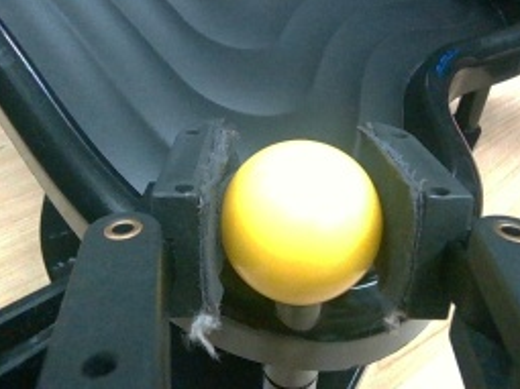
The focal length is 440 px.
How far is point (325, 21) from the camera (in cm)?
21.7
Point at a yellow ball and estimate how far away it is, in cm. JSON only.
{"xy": [300, 212], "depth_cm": 8.2}
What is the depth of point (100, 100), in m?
0.16
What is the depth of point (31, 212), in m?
0.28
